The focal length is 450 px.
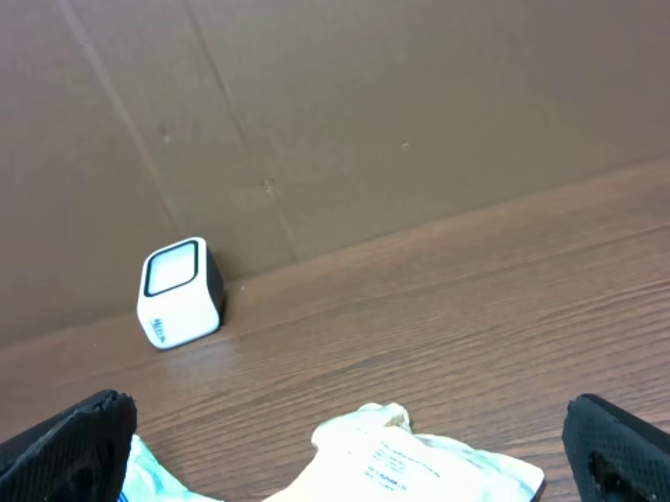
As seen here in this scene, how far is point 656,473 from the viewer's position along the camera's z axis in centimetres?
6.5

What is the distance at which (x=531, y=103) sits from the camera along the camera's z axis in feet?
1.755

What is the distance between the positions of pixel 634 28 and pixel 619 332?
37.2 centimetres

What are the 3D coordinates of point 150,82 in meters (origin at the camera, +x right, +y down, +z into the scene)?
(-0.228, -0.208, 0.565)

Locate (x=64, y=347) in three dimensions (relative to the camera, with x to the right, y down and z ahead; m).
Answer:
(-0.399, 0.144, 0.682)

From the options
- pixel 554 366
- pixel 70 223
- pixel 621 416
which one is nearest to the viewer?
pixel 621 416

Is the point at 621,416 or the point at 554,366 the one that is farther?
the point at 554,366

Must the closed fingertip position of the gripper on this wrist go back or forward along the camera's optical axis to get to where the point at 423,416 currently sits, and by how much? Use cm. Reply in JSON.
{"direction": "forward", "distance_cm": 23.4}

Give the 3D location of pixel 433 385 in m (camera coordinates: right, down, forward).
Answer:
(0.077, 0.105, 0.351)

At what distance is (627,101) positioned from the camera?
1.719ft

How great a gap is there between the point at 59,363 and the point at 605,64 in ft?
2.623

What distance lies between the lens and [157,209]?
0.644 meters

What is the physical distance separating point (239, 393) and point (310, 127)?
32.9cm

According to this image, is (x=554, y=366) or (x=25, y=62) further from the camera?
(x=25, y=62)

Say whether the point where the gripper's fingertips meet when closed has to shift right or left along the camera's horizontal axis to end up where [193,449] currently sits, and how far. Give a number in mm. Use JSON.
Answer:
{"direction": "left", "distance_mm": 123}

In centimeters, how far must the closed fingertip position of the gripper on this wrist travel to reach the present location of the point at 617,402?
26.4

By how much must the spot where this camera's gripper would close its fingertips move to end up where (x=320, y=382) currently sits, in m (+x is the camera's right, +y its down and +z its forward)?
(-0.016, 0.083, 0.309)

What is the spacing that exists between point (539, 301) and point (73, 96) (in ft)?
1.959

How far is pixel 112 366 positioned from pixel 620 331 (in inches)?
21.91

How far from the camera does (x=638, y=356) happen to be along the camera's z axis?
1.002ft

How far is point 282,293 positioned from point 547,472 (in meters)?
0.386

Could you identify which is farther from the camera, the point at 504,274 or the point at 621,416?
the point at 504,274

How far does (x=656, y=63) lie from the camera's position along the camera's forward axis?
504 millimetres

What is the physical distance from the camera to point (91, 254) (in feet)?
2.257

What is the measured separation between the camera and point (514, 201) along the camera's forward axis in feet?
1.917

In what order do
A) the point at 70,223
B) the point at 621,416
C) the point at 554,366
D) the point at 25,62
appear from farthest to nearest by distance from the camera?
1. the point at 70,223
2. the point at 25,62
3. the point at 554,366
4. the point at 621,416

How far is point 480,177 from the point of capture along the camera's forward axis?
58.0cm
